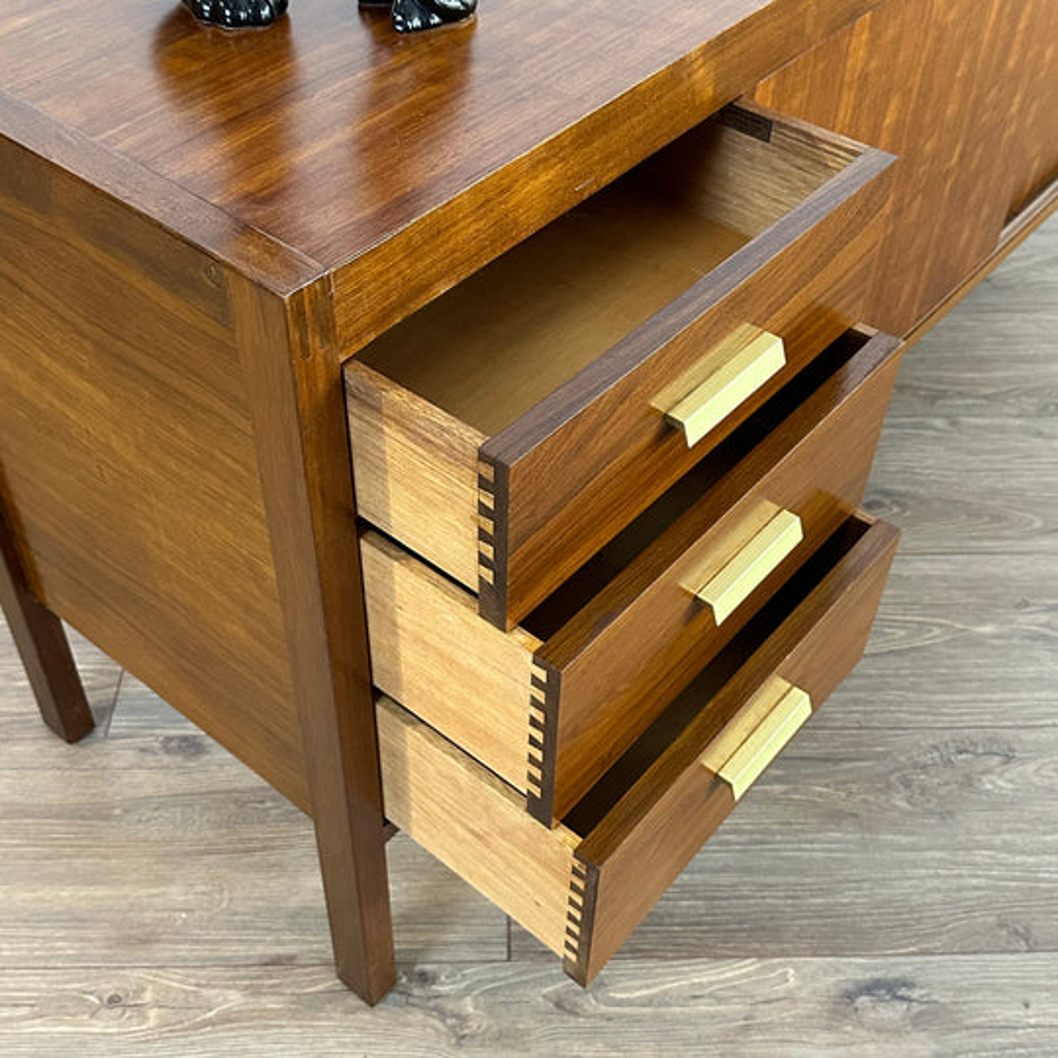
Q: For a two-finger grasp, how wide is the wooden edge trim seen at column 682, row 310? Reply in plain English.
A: I'd put it at 0.02 metres.
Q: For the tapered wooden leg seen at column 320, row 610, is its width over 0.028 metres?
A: Yes
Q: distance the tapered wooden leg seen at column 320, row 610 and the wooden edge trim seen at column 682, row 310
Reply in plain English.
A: Approximately 0.34 metres.
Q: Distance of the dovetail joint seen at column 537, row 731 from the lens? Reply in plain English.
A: It's roughly 1.44 metres from the lens.
